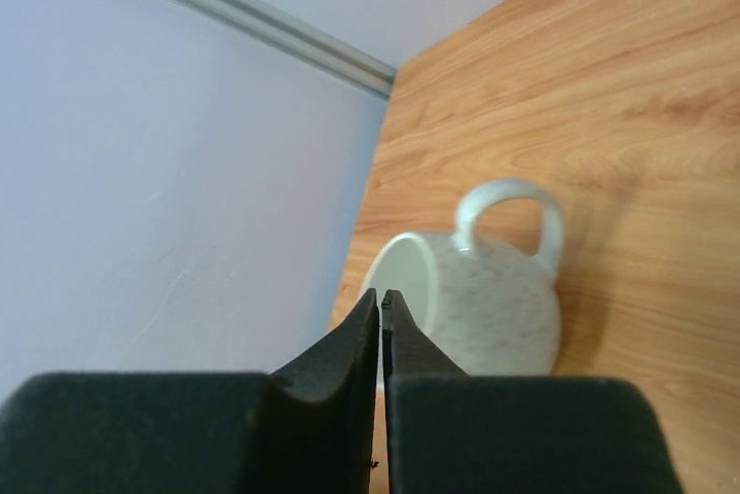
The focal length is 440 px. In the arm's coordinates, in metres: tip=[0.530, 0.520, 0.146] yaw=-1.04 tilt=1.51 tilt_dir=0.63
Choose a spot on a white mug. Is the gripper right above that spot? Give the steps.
White mug: at (477, 288)
Spot straight below the gripper: (614, 365)
Offset right in the image ~ -0.009 m
Offset up in the image ~ 0.024 m
Image right, in the arm's axes = (cos(yaw), sin(yaw)) = (cos(-1.04), sin(-1.04)) = (0.506, -0.862)
Image up, in the arm's axes = (-sin(yaw), cos(yaw)) = (0.862, 0.506)
Move = offset right * image right + offset up * image up = -0.009 * (0.506, -0.862) + 0.024 * (0.862, 0.506) = (0.016, 0.020) m
Target = tip + move = (0.530, 0.520) + (0.016, 0.020) = (0.546, 0.540) m
Length of the move = sqrt(0.016**2 + 0.020**2) = 0.026 m
Lined up (within 0.02 m)? 0.026 >= 0.02, so no
